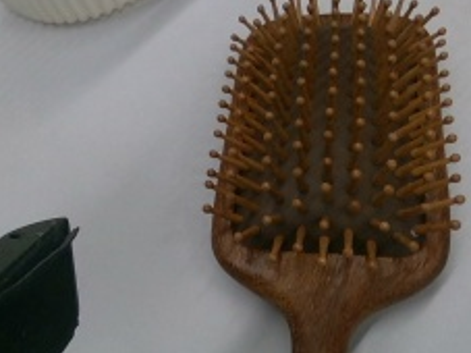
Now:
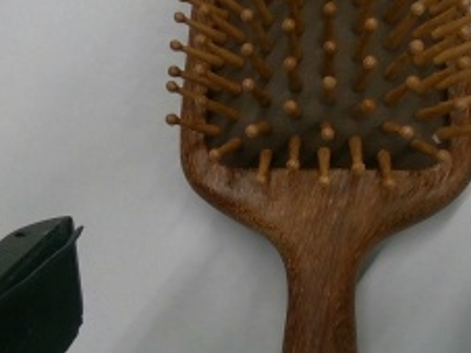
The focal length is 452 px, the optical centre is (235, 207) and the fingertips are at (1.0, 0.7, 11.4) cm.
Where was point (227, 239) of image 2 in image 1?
[243, 310]
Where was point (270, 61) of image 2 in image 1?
[284, 169]
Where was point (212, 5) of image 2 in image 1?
[243, 126]
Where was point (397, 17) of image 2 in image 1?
[381, 141]
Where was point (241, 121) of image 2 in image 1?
[260, 213]
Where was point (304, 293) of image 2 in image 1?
out of view
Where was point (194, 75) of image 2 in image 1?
[225, 176]
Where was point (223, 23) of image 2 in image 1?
[250, 140]
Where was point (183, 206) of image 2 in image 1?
[210, 279]
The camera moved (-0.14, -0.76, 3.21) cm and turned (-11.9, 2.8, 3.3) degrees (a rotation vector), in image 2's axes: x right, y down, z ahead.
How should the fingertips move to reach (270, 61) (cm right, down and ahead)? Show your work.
Same point in image 1: (284, 169)
Lens distortion: small, but there's too little parallax to triangulate reliably
Estimated depth ≈ 11.7 cm
Right of the camera = (x − centre x) × depth / focal length = (270 − 235) × 11.7 / 452 = 0.9 cm
Down from the camera = (y − centre y) × depth / focal length = (61 − 207) × 11.7 / 452 = -3.8 cm
From the fingertips = (right, down, depth) − fingertips = (0.9, -3.8, 11.7) − (1.0, 0.7, 11.4) = (-0.1, -4.5, 0.3) cm
Would the fingertips close on that exact spot? no
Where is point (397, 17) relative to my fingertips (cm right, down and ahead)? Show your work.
Same point in image 1: (381, 141)
Lens distortion: small
Corrected for the turn = (381, 141) rotated by (11.9, -2.8, -3.3) degrees = (357, 34)
Shift in x = 357 − 397 = -40 px
Pixels from centre = 357 − 235 = 122 px
Depth = (focal length × move right − pixels from centre × move ahead) / shift = (452 × (-0.14) − 122 × 3.21) / (-40) = (-63.28 − 391.62) / (-40) = -454.9 / (-40) = 11.4 cm
Right of the camera = (x − centre x) × depth / focal length = (397 − 235) × 11.4 / 452 = 4.1 cm
Down from the camera = (y − centre y) × depth / focal length = (17 − 207) × 11.4 / 452 = -4.8 cm
From the fingertips = (right, down, depth) − fingertips = (4.1, -4.8, 11.4) − (1.0, 0.7, 11.4) = (3.1, -5.5, 0.0) cm
Would the fingertips close on that exact spot? no
